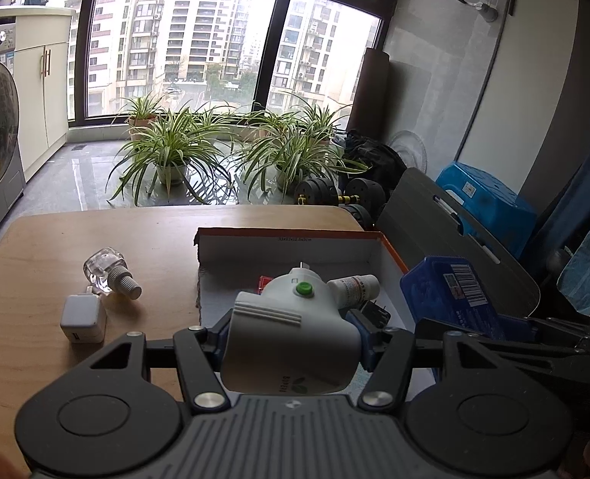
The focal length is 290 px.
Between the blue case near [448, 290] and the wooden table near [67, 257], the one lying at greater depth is the wooden table.
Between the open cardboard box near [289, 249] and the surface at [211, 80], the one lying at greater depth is the surface at [211, 80].
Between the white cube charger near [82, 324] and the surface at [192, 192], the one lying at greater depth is the surface at [192, 192].
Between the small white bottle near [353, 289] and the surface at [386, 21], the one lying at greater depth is the surface at [386, 21].
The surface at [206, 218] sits 38.0 cm from the camera.
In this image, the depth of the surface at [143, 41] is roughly 121.7 cm.
